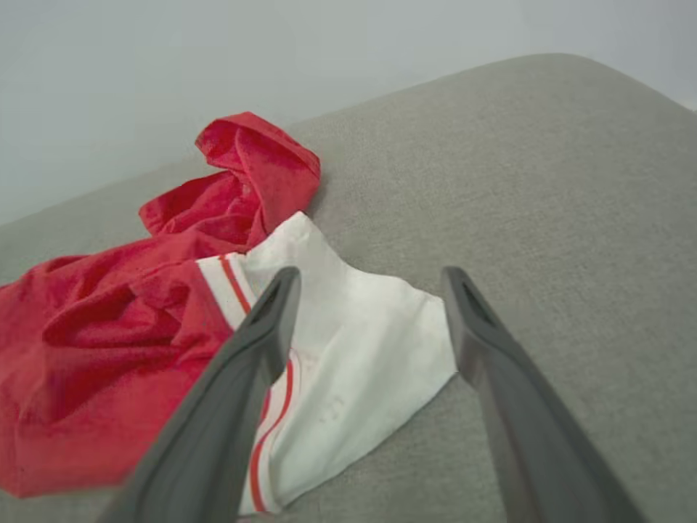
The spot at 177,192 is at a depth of 303 mm.
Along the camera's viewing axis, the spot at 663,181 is 216 mm out.
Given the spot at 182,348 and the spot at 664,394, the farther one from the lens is the spot at 182,348.
